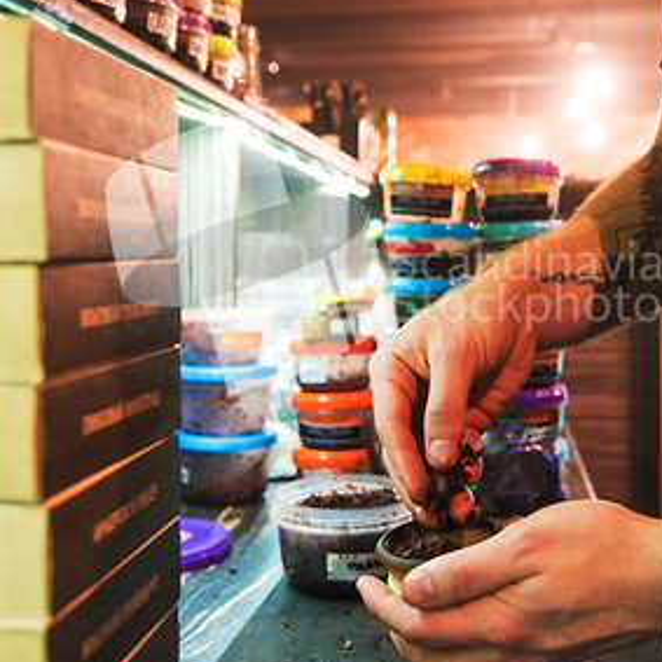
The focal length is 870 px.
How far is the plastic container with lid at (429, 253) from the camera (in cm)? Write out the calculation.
Endpoints: (385, 248), (475, 249)
Actual size ≈ 10.0 cm
Size in the image = √((475 - 385)² + (249 - 248)²) = 90 px
Distance from the camera = focal length · actual size / size in the image = 870 · 10.0 / 90 = 96.7 cm
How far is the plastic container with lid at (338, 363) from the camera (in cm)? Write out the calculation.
Endpoints: (290, 351), (376, 347)
Actual size ≈ 8.8 cm
Size in the image = √((376 - 290)² + (351 - 347)²) = 86 px
Distance from the camera = focal length · actual size / size in the image = 870 · 8.8 / 86 = 89.0 cm
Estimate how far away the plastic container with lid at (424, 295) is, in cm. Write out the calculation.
Endpoints: (396, 326), (465, 277)
Actual size ≈ 9.4 cm
Size in the image = √((465 - 396)² + (326 - 277)²) = 85 px
Distance from the camera = focal length · actual size / size in the image = 870 · 9.4 / 85 = 96.2 cm
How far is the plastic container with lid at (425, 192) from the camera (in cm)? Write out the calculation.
Endpoints: (380, 181), (471, 183)
Actual size ≈ 10.3 cm
Size in the image = √((471 - 380)² + (183 - 181)²) = 91 px
Distance from the camera = focal length · actual size / size in the image = 870 · 10.3 / 91 = 98.5 cm
